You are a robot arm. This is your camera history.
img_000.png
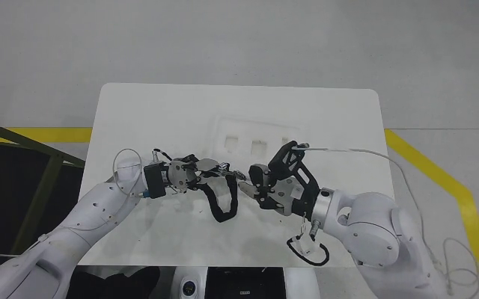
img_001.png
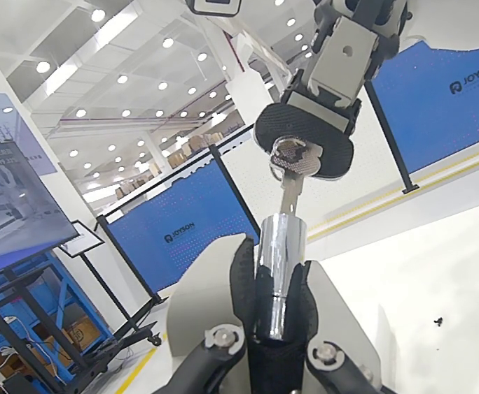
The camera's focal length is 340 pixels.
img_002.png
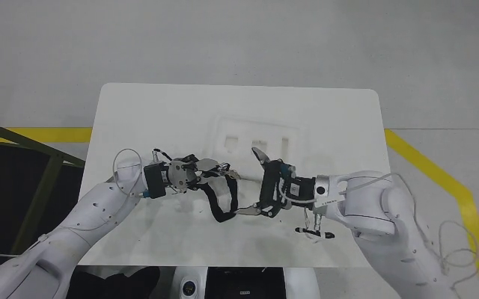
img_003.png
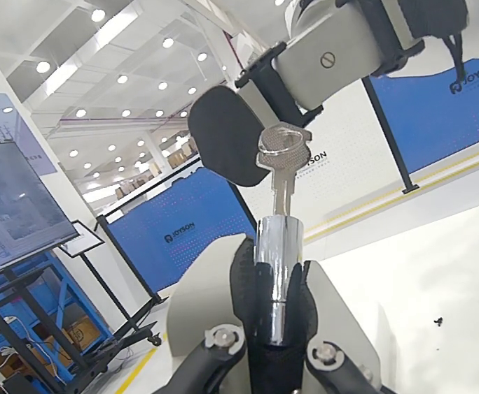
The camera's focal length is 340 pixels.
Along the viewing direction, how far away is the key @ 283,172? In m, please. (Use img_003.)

0.16

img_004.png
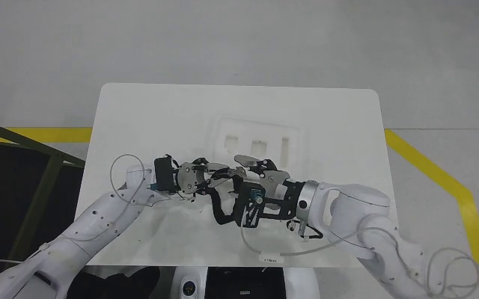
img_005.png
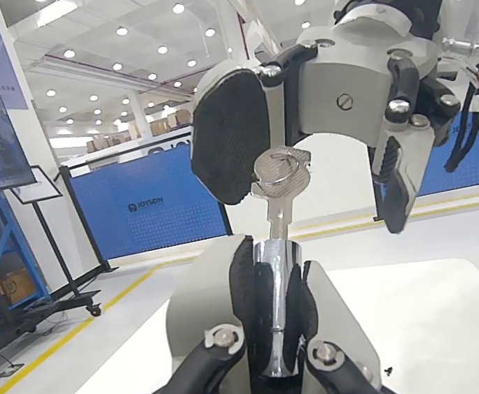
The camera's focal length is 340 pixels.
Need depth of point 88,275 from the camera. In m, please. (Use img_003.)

3.35

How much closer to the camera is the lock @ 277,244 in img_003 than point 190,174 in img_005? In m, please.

3.25

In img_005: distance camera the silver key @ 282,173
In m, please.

0.15

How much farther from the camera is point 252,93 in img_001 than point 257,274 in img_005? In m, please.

5.20

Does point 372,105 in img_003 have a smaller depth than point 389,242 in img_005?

No.

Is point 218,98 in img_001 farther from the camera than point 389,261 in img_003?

Yes.

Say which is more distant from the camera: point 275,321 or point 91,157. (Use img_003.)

point 91,157

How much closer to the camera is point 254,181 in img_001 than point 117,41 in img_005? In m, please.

2.38

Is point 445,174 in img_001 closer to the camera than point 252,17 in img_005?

Yes.

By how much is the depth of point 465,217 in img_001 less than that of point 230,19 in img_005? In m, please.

4.52

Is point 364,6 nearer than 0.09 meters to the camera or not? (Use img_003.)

No.

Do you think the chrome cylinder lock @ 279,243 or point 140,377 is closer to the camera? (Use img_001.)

chrome cylinder lock @ 279,243

